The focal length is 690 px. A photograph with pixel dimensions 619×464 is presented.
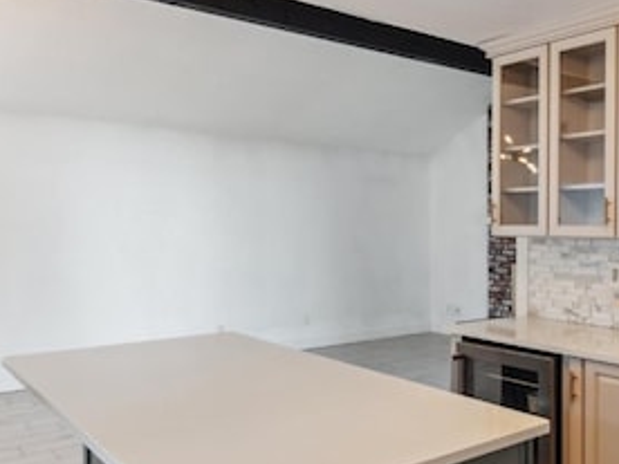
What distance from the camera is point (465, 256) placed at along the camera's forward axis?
328 inches

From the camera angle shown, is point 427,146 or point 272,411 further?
point 427,146

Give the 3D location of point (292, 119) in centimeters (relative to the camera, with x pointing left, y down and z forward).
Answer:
(14, -117, 719)

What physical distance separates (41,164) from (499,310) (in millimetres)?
4944

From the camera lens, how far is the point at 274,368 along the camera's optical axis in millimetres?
2599

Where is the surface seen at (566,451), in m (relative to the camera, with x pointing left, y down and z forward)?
(-1.07, 0.91, 2.75)

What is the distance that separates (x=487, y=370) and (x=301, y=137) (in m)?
5.01

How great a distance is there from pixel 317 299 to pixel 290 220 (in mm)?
981

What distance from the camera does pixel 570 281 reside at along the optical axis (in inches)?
135

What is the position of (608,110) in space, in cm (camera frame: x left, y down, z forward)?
(-134, -54, 289)

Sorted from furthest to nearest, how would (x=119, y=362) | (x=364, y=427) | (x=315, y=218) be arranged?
(x=315, y=218)
(x=119, y=362)
(x=364, y=427)

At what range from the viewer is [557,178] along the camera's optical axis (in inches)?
126

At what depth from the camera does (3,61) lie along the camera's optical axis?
5499mm

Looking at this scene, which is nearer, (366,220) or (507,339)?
(507,339)

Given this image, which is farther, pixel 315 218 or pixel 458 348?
pixel 315 218

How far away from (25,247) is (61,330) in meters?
0.80

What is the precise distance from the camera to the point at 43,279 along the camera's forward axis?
6476 millimetres

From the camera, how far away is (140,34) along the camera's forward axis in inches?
212

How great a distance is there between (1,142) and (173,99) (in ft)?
4.77

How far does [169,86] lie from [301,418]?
15.7 feet

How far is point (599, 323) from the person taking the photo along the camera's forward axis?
10.7 ft

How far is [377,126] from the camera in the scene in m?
7.66

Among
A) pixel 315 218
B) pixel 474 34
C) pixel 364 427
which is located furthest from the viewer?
pixel 315 218
